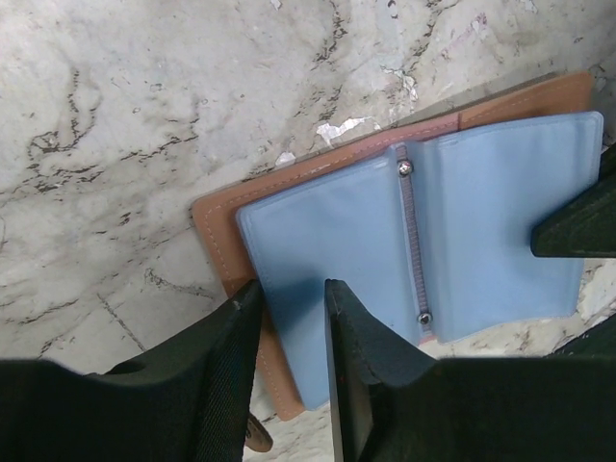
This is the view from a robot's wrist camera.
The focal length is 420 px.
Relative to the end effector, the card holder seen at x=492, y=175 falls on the right.
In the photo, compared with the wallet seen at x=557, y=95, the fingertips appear lower.
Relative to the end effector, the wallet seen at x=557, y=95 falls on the right.
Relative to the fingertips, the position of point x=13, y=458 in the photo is lower.
